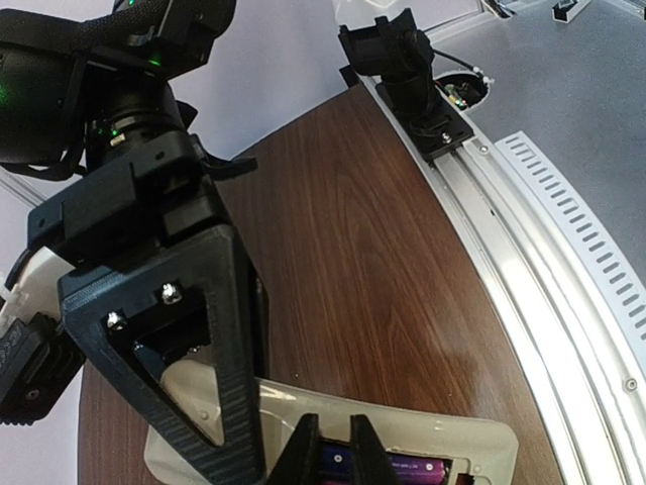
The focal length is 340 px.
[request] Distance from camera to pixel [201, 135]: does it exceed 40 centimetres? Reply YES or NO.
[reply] YES
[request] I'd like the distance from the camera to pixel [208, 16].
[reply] 13.1 centimetres
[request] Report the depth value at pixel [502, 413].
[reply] 21.8 centimetres
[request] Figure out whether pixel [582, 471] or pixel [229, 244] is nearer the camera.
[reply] pixel [229, 244]
